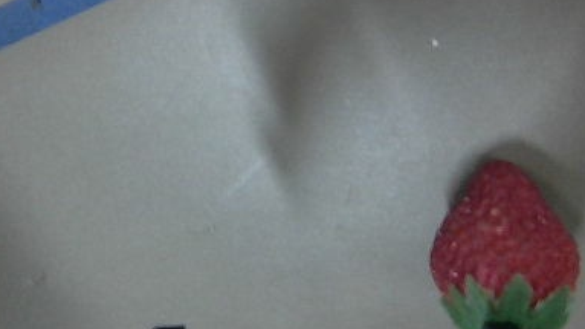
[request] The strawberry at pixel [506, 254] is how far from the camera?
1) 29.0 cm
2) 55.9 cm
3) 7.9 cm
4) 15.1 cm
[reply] 4)
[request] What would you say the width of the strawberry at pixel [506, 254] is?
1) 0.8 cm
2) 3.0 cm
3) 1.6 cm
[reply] 2)
